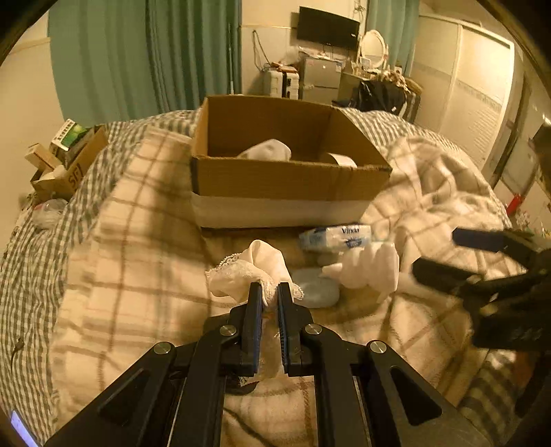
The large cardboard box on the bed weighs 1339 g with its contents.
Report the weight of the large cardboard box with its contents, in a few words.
1339 g
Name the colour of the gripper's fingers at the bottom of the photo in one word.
Black
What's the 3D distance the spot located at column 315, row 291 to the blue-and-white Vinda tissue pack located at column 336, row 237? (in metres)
0.054m
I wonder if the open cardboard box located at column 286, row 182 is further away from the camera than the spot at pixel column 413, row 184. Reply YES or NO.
NO
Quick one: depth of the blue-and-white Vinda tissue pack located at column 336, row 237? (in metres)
0.180m
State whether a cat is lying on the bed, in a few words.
No, there is no cat.
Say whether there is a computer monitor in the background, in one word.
Yes
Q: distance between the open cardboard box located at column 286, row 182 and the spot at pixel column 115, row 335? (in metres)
0.211m
